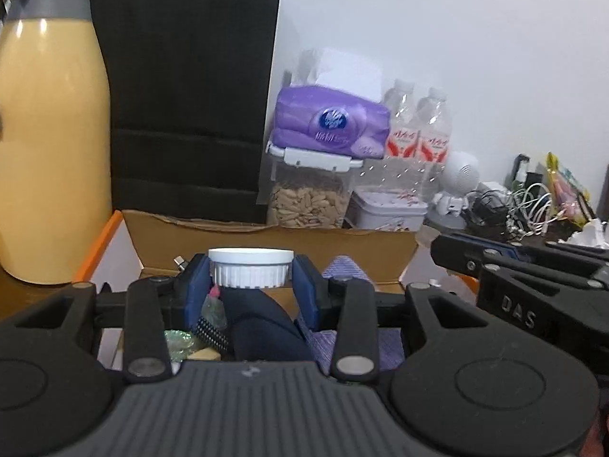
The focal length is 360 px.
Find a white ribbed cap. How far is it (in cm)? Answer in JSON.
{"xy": [251, 269], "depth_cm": 13.1}
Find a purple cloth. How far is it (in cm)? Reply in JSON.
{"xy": [322, 345], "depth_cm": 23.1}
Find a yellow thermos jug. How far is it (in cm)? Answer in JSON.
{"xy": [50, 143], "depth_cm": 26.8}
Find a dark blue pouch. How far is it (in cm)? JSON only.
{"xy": [264, 327], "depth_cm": 21.2}
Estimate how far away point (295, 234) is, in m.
0.344
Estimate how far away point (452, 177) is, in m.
0.532
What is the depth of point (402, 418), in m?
0.044
